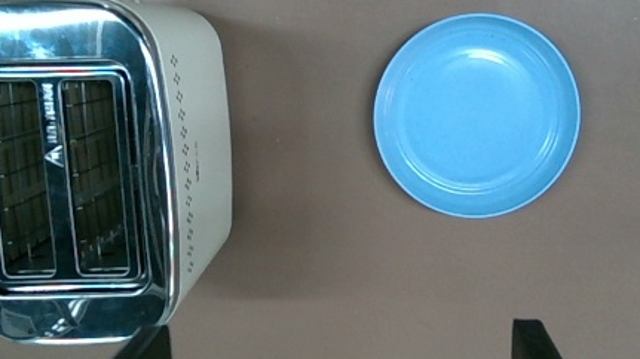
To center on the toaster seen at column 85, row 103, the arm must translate left.
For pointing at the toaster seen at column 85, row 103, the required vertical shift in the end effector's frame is up.
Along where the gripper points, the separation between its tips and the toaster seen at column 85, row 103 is 9.6 in.
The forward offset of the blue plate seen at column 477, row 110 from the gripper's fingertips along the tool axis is 16.0 in.
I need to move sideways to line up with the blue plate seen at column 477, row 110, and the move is 4.1 in to the right.
